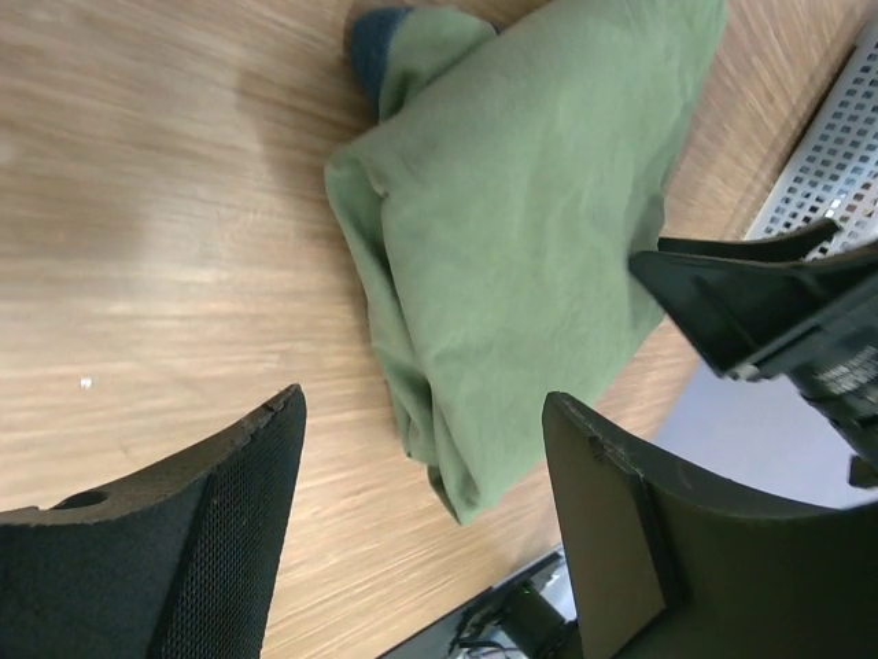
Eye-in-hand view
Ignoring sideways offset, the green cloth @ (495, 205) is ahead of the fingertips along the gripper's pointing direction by 8.0 cm.
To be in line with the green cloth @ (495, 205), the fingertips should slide 2.4 cm to the right.
